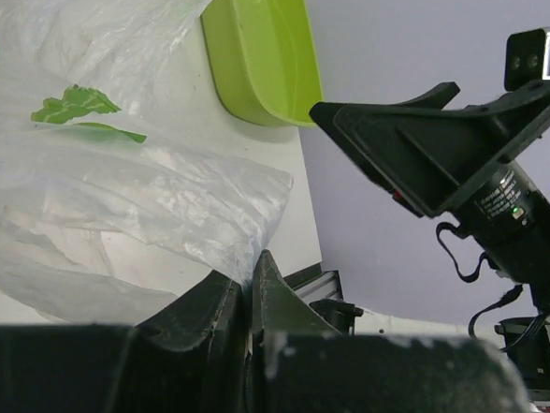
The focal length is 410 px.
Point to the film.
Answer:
[151,205]

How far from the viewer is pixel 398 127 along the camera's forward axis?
230 mm

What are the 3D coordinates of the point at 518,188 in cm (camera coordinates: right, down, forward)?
(16.4, -1.2, 27.5)

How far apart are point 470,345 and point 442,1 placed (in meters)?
0.874

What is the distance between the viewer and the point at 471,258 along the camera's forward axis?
756mm

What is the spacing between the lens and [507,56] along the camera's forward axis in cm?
30.1

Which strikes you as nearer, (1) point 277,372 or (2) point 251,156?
(1) point 277,372

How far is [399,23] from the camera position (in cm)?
79.6

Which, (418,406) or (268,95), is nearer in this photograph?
(418,406)

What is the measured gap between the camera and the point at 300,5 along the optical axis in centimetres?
81.8

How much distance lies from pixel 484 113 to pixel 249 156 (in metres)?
0.488

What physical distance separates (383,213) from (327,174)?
5.80 inches

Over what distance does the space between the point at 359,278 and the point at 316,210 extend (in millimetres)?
175

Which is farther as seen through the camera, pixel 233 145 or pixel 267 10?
pixel 267 10

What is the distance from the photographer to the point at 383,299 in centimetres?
85.1

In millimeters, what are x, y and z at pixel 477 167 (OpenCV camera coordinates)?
(116, -22, 234)

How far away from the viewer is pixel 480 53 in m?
0.731

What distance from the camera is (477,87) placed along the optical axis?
737 mm
